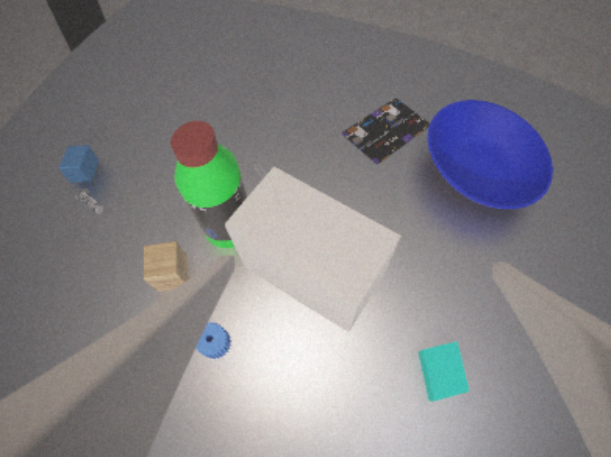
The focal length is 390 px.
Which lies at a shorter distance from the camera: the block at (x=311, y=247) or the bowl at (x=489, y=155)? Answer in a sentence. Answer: The nearer one is the block.
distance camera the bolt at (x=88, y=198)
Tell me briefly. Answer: 35.1 centimeters, roughly.
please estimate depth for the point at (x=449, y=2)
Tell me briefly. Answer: Depth: 211.6 centimeters.
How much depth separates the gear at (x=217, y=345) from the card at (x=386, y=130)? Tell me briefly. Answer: About 11.0 centimeters further away.
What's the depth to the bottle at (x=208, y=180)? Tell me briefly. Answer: Roughly 25.3 centimeters.
